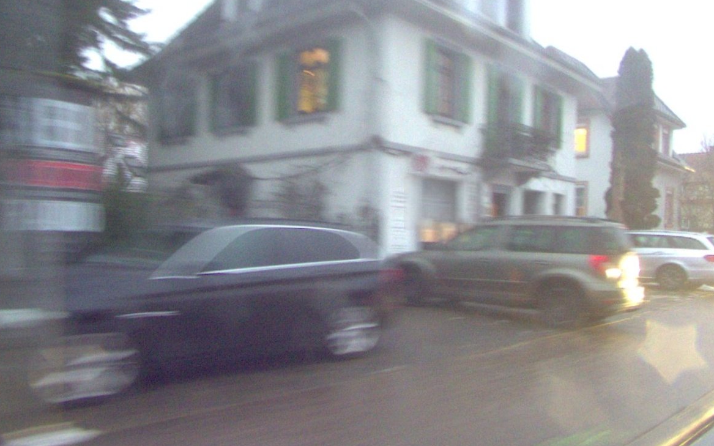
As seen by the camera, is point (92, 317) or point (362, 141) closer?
point (92, 317)

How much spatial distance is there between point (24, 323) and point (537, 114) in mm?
17812

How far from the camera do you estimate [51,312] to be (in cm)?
415

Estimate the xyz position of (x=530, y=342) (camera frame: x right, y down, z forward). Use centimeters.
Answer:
(216, 146, 812)

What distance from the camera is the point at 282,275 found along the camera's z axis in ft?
18.7

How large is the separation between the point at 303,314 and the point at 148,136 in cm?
1567

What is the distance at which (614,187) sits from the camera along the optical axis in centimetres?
2359

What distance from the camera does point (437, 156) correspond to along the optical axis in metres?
15.2

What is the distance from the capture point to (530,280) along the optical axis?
9905 mm

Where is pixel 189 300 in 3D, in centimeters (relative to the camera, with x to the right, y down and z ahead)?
(-140, 62, 492)

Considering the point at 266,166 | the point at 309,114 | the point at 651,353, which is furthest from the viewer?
the point at 266,166

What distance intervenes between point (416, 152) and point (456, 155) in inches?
71.3

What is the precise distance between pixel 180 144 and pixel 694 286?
14.9 metres

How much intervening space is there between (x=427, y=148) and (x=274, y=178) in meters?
4.00

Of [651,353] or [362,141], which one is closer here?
[651,353]

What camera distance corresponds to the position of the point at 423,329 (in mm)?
8354

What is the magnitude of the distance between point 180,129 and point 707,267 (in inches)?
595

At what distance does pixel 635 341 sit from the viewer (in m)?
8.54

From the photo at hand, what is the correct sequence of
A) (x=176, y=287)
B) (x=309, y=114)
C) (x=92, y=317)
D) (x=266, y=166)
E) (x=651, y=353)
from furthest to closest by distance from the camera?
(x=266, y=166)
(x=309, y=114)
(x=651, y=353)
(x=176, y=287)
(x=92, y=317)

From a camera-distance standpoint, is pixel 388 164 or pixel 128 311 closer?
pixel 128 311

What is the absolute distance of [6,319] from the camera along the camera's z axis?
3522mm

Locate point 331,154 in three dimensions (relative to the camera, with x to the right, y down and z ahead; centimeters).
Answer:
(-64, -157, 1465)

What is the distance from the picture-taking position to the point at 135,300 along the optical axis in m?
4.53
